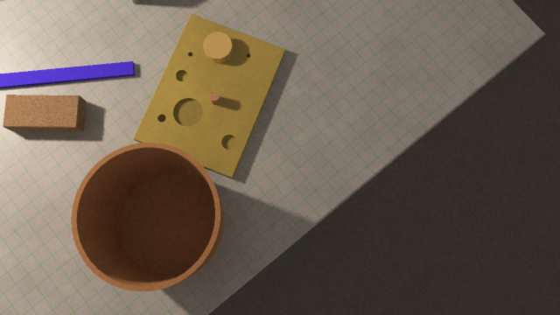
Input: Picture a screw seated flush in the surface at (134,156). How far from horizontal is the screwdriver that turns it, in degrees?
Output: around 2°
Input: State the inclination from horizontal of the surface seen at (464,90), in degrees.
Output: around 0°
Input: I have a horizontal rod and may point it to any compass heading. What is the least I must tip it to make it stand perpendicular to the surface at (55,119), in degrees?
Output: around 90°
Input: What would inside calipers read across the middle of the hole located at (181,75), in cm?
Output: around 1.3cm
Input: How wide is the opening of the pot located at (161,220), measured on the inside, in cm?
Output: around 11.6cm
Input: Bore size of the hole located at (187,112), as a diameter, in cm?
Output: around 3.1cm
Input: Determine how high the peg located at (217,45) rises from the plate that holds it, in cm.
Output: around 1.3cm
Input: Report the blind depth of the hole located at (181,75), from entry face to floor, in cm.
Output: around 0.5cm
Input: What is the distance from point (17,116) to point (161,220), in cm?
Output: around 18.2cm
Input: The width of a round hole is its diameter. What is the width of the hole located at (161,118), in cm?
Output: around 0.9cm
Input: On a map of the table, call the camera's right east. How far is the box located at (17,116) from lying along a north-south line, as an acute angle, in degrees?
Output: around 89°
